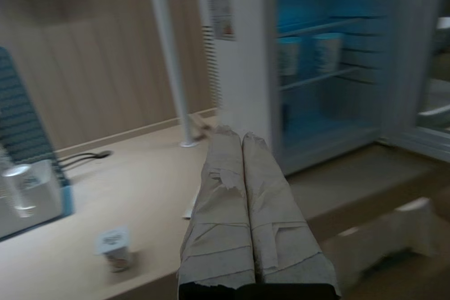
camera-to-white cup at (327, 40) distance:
727 mm
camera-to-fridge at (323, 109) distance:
933 mm
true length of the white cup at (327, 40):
97 mm
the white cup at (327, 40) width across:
63 mm
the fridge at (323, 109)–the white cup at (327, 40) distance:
255 mm
